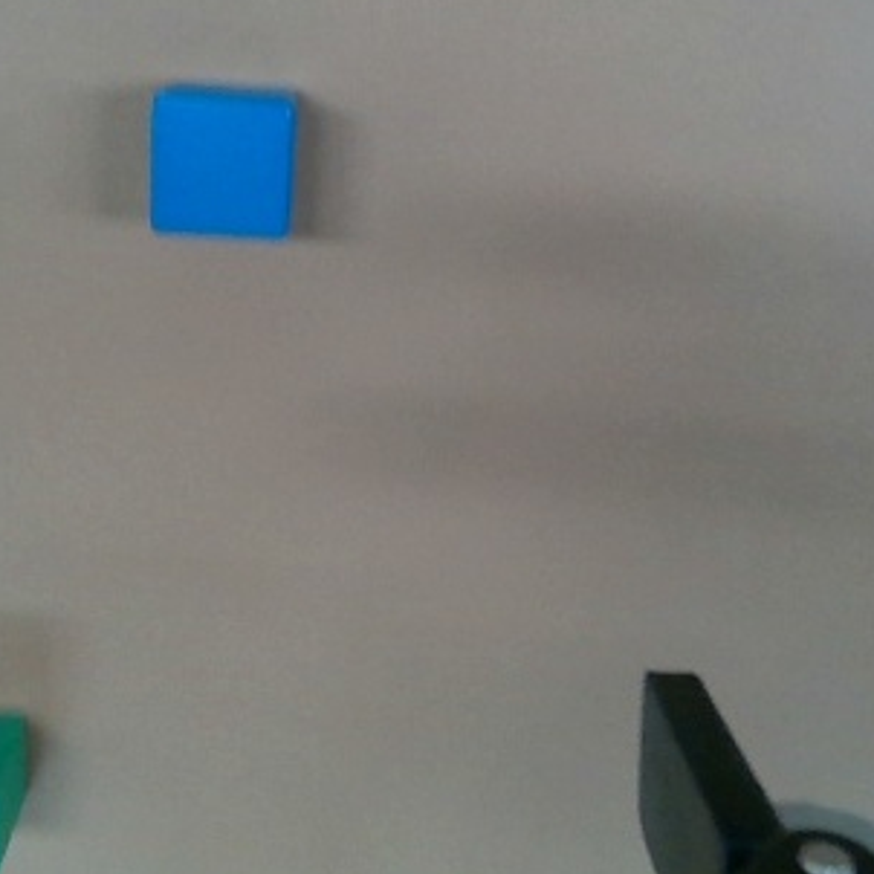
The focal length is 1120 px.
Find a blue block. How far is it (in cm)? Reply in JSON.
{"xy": [221, 140], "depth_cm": 39.3}
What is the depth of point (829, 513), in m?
0.502
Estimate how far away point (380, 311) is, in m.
0.464
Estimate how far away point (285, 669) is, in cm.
50.9
